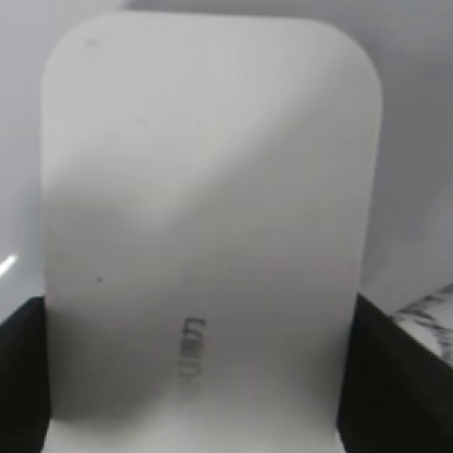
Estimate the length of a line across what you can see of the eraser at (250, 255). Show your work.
Actual span ≈ 5.9 cm
Endpoints: (45, 255), (362, 255)
Apparent span = 362 − 45 = 317 px
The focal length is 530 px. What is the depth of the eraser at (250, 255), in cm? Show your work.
Distance from the camera = focal length × actual span ÷ apparent span = 530 × 5.9 ÷ 317 = 9.9 cm
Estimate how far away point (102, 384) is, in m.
0.107
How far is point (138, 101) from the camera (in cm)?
9.4
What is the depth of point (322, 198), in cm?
9.6
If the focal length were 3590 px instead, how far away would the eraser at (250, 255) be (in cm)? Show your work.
Distance from the camera = focal length × actual span ÷ apparent span = 3590 × 5.9 ÷ 317 = 66.8 cm
